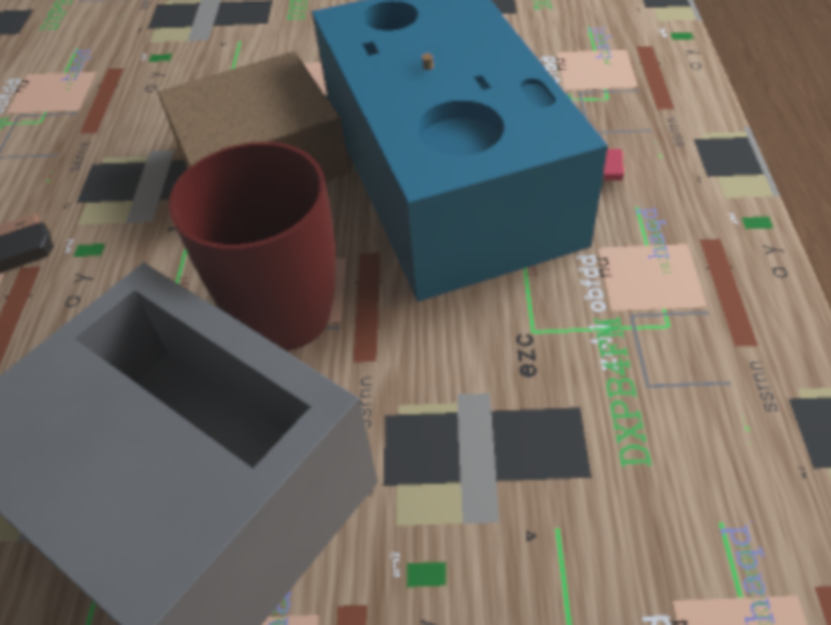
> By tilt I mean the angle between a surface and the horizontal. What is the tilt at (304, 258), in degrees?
89
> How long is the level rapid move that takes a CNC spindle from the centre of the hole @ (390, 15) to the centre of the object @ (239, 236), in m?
0.166
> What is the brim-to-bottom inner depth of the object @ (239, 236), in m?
0.078
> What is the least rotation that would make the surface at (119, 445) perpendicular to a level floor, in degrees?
90
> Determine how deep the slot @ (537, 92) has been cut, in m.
0.004
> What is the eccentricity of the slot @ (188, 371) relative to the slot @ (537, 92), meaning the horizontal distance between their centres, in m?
0.213
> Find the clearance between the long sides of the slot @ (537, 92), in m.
0.013
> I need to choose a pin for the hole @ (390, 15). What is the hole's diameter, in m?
0.032
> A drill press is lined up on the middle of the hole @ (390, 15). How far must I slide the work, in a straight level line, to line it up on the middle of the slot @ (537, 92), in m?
0.107
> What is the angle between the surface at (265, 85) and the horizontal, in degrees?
0
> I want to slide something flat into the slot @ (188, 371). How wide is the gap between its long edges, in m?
0.029
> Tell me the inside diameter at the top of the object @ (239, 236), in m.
0.061
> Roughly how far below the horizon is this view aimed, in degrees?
52
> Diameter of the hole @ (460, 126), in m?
0.042
